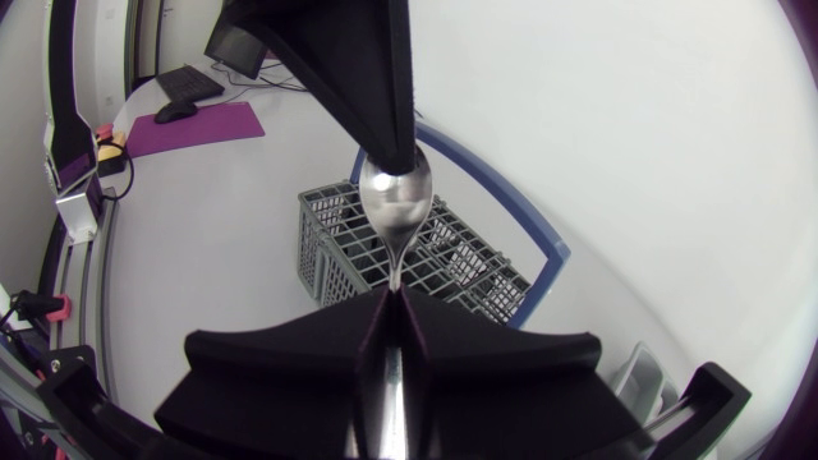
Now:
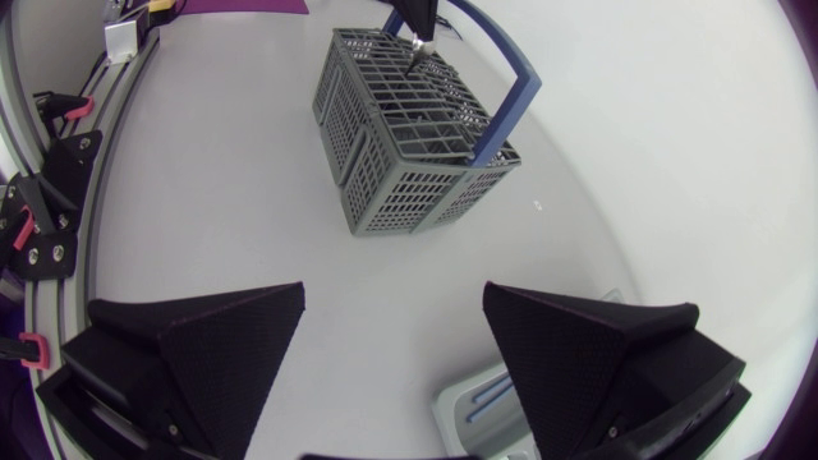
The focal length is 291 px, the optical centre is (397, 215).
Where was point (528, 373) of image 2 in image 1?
on the gripper
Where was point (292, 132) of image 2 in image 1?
[288, 307]
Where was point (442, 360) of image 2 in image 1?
out of view
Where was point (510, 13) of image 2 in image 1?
[464, 78]
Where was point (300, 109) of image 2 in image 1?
[288, 274]
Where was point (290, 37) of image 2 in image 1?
[253, 174]
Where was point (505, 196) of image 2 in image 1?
hidden
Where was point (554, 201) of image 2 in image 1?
[559, 274]
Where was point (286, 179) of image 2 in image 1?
hidden
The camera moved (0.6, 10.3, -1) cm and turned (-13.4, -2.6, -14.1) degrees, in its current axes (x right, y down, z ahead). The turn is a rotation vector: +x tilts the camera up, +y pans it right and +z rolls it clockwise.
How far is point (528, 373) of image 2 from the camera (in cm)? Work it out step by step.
Same point in image 1: it moves with the camera, so can't triangulate
Estimated depth ≈ 6.6 cm
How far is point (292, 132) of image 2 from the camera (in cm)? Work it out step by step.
Same point in image 1: (288, 307)
Lens distortion: too large to triangulate
Estimated depth ≈ 33.0 cm
